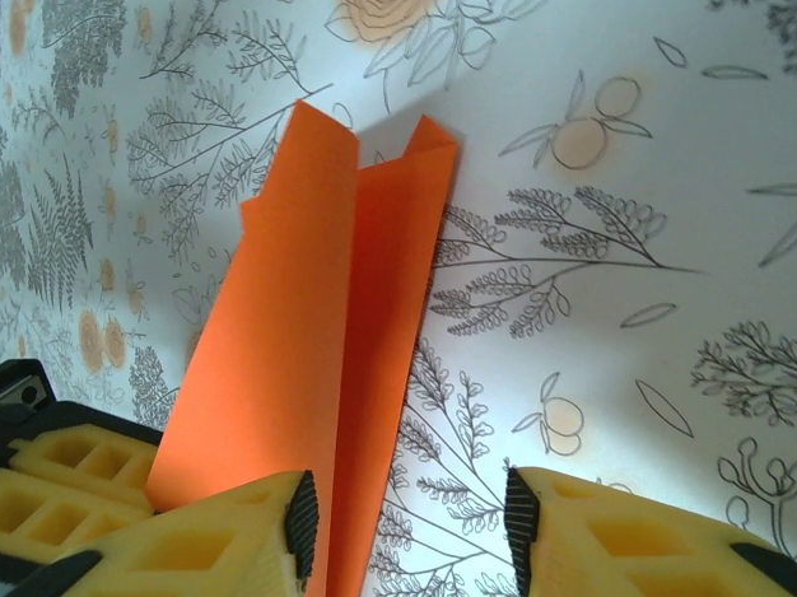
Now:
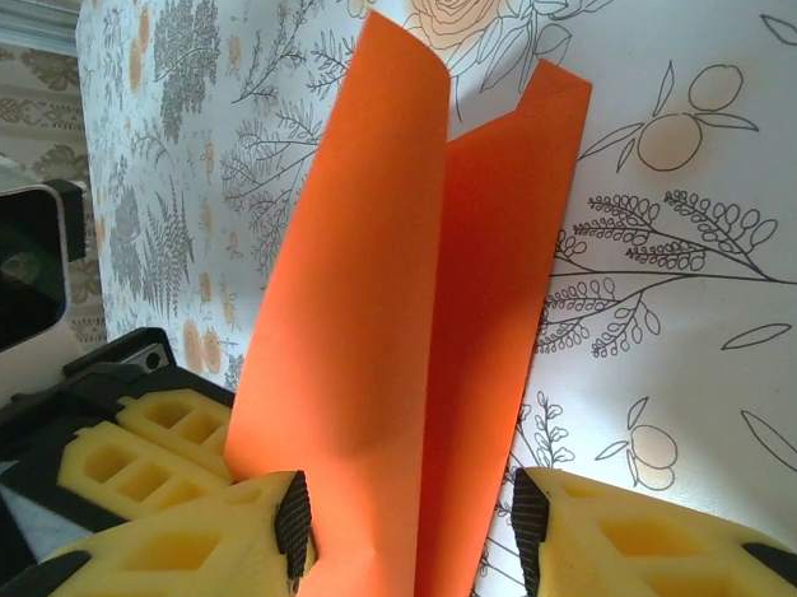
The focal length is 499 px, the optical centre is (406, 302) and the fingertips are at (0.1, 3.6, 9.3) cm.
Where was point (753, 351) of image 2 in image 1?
[645, 329]
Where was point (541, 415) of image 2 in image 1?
[463, 393]
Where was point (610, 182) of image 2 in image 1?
[527, 177]
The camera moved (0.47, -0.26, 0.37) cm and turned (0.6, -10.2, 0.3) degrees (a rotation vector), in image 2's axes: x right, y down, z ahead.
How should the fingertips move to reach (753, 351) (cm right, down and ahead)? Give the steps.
In image 1: (645, 329)
Lens distortion: small
With the camera's turn undone = (645, 329) rotated by (-0.6, 10.2, -0.3) degrees = (766, 336)
Shift in y = 336 - 351 = -15 px
Pixels from centre = 336 - 302 = 34 px
Depth = (focal length × move down - pixels from centre × move ahead) / shift = (499 × (-0.26) - 34 × 0.37) / (-15) = (-129.74 - 12.58) / (-15) = -142.32 / (-15) = 9.5 cm
Right of the camera = (x - centre x) × depth / focal length = (753 - 406) × 9.5 / 499 = 6.6 cm
Down from the camera = (y - centre y) × depth / focal length = (351 - 302) × 9.5 / 499 = 0.9 cm
From the fingertips = (right, down, depth) - fingertips = (6.6, 0.9, 9.5) - (0.1, 3.6, 9.3) = (6.5, -2.7, 0.2) cm
Would the fingertips close on that exact spot? no
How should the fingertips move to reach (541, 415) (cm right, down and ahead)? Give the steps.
In image 1: (463, 393)
Lens distortion: small
With the camera's turn undone = (463, 393) rotated by (-0.6, 10.2, -0.3) degrees = (557, 401)
Shift in x = 557 - 541 = 16 px
Pixels from centre = 557 - 406 = 151 px
Depth = (focal length × move right - pixels from centre × move ahead) / shift = (499 × 0.47 - 151 × 0.37) / 16 = (234.53 - 55.87) / 16 = 178.66 / 16 = 11.2 cm
Right of the camera = (x - centre x) × depth / focal length = (541 - 406) × 11.2 / 499 = 3.0 cm
Down from the camera = (y - centre y) × depth / focal length = (415 - 302) × 11.2 / 499 = 2.5 cm
From the fingertips = (right, down, depth) - fingertips = (3.0, 2.5, 11.2) - (0.1, 3.6, 9.3) = (2.9, -1.1, 1.9) cm
Would the fingertips close on that exact spot? no
